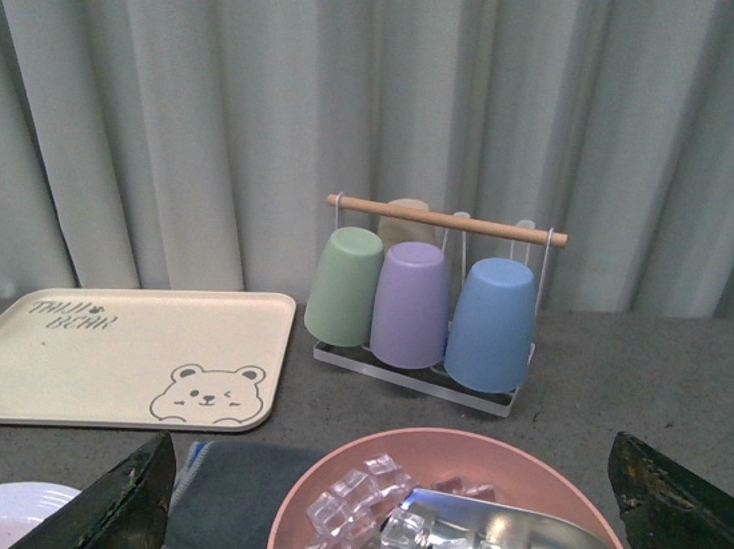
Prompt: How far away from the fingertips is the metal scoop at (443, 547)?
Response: 24.4 cm.

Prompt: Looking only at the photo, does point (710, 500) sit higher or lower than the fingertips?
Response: Lower.

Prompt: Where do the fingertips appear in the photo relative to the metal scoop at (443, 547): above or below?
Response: Above.

